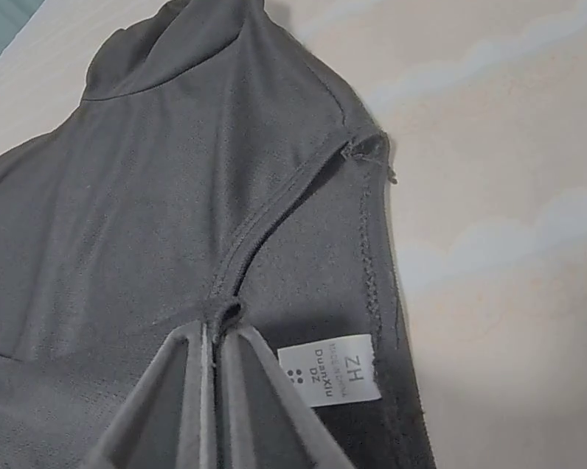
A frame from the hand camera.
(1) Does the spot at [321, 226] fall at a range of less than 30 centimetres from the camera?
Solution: yes
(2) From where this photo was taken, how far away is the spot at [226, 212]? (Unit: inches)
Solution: about 6 inches
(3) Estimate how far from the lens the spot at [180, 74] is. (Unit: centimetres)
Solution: about 24 centimetres
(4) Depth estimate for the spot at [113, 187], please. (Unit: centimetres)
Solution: about 21 centimetres
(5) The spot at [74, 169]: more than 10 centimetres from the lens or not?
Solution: yes
